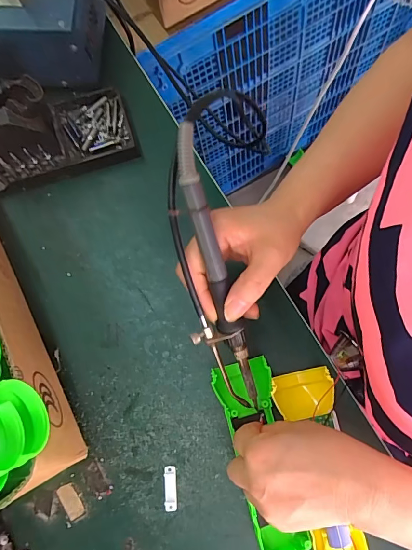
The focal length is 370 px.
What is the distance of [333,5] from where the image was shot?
2.681 ft

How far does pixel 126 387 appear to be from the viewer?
0.340 metres

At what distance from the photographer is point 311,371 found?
31.8 centimetres

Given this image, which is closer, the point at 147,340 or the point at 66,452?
the point at 66,452

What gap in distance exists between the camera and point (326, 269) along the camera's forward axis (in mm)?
433

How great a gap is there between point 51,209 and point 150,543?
33.0 centimetres

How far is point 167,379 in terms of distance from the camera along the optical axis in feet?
1.110

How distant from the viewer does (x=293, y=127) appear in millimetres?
1092

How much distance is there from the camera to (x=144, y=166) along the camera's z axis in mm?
417

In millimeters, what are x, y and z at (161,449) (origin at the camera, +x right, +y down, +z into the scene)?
(-39, 157, 318)

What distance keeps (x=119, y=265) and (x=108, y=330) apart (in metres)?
0.065

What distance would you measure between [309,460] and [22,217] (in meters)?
0.353

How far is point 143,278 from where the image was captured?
1.225ft

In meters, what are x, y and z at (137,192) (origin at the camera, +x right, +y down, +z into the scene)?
(-0.067, -0.079, 0.402)

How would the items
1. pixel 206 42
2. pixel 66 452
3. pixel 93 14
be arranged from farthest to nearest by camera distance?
pixel 206 42
pixel 93 14
pixel 66 452

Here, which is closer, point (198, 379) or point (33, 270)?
point (198, 379)

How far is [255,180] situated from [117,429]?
1.016m

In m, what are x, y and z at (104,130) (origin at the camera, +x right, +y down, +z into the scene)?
(-0.100, -0.141, 0.417)

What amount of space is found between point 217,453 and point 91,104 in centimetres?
37.0

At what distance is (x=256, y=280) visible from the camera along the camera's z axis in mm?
249

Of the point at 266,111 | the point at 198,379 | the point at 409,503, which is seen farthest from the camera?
the point at 266,111

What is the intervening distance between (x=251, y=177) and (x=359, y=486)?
1.075 m
